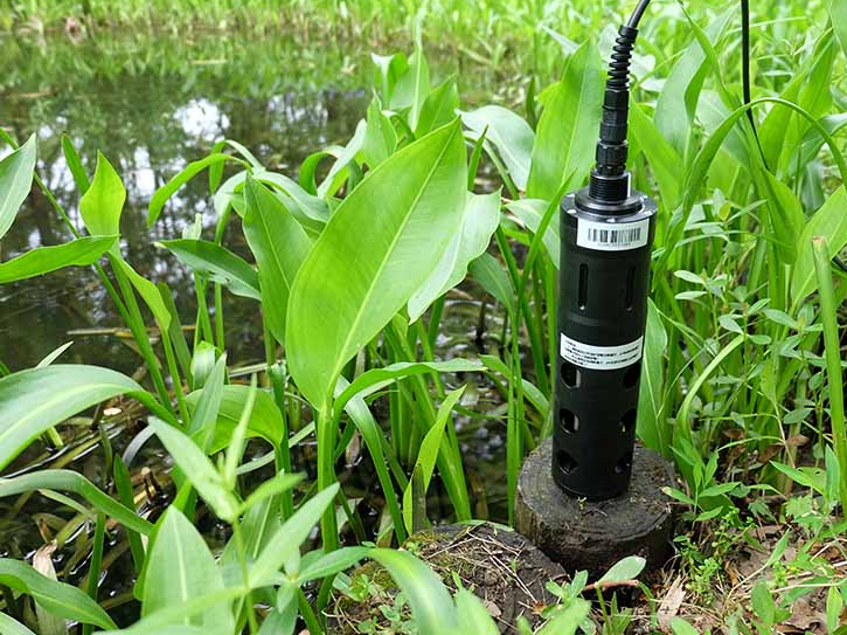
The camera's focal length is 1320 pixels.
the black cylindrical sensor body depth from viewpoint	97.0 cm.
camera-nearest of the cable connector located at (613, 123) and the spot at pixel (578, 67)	The cable connector located at (613, 123).
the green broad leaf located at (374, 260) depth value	90.1 cm.
